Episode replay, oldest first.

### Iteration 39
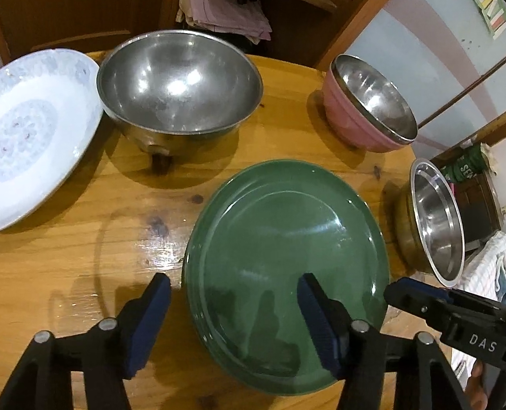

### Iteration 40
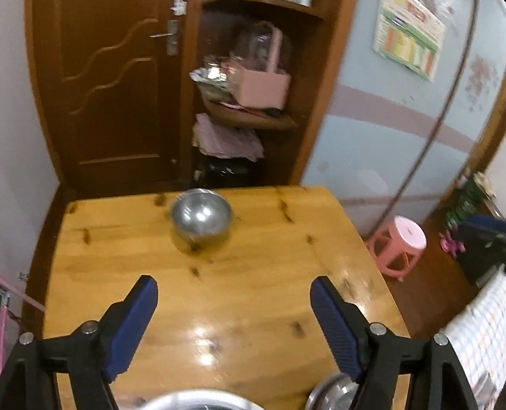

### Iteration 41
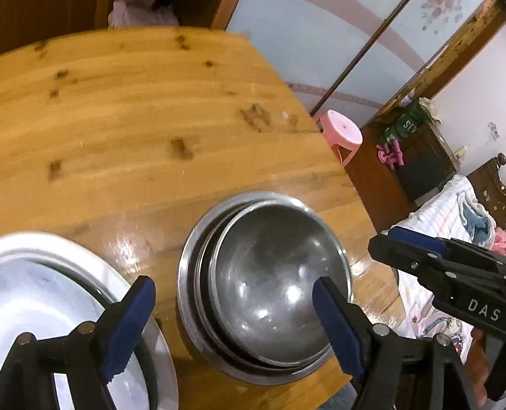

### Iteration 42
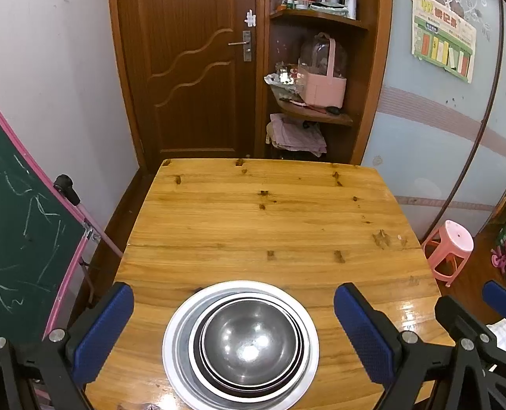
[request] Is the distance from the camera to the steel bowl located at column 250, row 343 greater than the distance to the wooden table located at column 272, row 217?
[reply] no
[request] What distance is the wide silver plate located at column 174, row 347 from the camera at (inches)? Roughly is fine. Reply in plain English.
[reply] In this image, the depth of the wide silver plate located at column 174, row 347 is roughly 12 in.
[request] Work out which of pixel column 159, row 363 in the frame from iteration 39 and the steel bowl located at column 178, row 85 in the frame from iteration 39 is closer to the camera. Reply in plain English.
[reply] For pixel column 159, row 363 in the frame from iteration 39 versus the steel bowl located at column 178, row 85 in the frame from iteration 39, closer to the camera is pixel column 159, row 363 in the frame from iteration 39.
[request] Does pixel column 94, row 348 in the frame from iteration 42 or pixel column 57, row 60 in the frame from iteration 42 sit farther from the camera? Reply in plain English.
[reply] Between pixel column 94, row 348 in the frame from iteration 42 and pixel column 57, row 60 in the frame from iteration 42, the more distant from the lens is pixel column 57, row 60 in the frame from iteration 42.
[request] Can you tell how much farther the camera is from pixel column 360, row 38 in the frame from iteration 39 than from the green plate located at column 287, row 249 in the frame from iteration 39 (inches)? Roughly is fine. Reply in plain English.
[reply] With the green plate located at column 287, row 249 in the frame from iteration 39 set to zero depth, pixel column 360, row 38 in the frame from iteration 39 sits at 12 in.
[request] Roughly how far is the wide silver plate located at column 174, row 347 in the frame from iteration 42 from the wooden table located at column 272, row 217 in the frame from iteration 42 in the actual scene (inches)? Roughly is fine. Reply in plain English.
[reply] From the wide silver plate located at column 174, row 347 in the frame from iteration 42 to the wooden table located at column 272, row 217 in the frame from iteration 42 it is 13 in.
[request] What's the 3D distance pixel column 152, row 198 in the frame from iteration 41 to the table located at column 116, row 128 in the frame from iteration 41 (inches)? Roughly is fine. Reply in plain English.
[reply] Measured point to point, pixel column 152, row 198 in the frame from iteration 41 and the table located at column 116, row 128 in the frame from iteration 41 are 4 in apart.
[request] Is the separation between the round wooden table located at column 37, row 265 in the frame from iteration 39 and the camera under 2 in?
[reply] no
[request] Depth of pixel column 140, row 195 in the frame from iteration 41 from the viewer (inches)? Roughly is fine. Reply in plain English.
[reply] The estimated depth of pixel column 140, row 195 in the frame from iteration 41 from the camera is 8 in.
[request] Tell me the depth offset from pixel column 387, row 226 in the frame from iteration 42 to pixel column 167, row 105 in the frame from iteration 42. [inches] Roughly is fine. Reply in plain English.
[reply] The camera's distance to pixel column 167, row 105 in the frame from iteration 42 is greater than its distance to pixel column 387, row 226 in the frame from iteration 42 by 35 in.
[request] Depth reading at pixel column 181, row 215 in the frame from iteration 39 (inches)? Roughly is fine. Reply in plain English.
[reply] Pixel column 181, row 215 in the frame from iteration 39 has a depth from the camera of 6 in.
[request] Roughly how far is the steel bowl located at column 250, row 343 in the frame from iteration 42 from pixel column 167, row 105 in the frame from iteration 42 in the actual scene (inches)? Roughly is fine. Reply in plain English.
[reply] Measured point to point, the steel bowl located at column 250, row 343 in the frame from iteration 42 and pixel column 167, row 105 in the frame from iteration 42 are 59 in apart.
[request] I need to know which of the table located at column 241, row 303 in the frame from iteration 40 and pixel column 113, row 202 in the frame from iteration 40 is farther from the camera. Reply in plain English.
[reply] Depth comparison of the table located at column 241, row 303 in the frame from iteration 40 and pixel column 113, row 202 in the frame from iteration 40: the farther is pixel column 113, row 202 in the frame from iteration 40.
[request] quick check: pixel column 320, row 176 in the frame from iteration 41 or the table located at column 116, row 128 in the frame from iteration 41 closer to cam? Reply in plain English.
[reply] In the comparison between pixel column 320, row 176 in the frame from iteration 41 and the table located at column 116, row 128 in the frame from iteration 41, the closer to the camera is the table located at column 116, row 128 in the frame from iteration 41.
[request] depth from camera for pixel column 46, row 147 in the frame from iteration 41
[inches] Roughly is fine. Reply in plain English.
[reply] Pixel column 46, row 147 in the frame from iteration 41 appears at a camera distance of 7 in.
